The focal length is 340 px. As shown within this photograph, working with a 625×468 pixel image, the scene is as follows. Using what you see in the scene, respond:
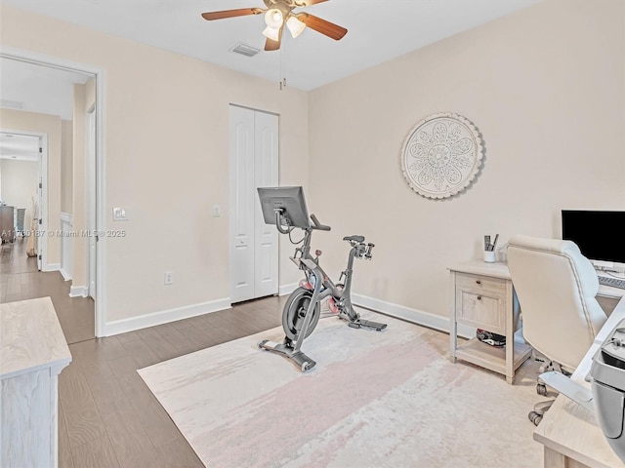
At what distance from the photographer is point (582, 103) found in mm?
2400

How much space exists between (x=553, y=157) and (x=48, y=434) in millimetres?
3237

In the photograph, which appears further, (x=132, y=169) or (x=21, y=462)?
(x=132, y=169)

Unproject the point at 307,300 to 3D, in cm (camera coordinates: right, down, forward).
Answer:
(-4, 56, 283)

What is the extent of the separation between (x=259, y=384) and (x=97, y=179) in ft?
7.72

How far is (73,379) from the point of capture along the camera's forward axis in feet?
7.75

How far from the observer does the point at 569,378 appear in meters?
0.81

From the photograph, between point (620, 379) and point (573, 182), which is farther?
point (573, 182)

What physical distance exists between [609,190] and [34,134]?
24.1ft

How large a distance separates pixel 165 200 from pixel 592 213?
3.57 m

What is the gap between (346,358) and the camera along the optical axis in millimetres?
2693

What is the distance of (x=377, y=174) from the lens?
12.4ft

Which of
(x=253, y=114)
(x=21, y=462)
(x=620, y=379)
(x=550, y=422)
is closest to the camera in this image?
(x=620, y=379)

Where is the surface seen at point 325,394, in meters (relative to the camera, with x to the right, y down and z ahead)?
(0.08, 1.03, 2.18)

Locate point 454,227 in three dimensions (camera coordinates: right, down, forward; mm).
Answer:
(1310, -59, 3141)

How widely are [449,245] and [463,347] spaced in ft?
3.15

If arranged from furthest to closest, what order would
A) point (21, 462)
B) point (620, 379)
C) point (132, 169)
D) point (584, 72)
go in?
1. point (132, 169)
2. point (584, 72)
3. point (21, 462)
4. point (620, 379)

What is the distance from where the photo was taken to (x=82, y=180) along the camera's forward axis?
445 centimetres

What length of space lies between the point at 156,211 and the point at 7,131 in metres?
3.87

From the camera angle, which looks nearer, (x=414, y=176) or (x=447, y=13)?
(x=447, y=13)

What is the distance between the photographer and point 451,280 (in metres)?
2.60

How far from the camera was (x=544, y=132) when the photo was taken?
258cm

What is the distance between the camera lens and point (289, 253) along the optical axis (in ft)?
15.2
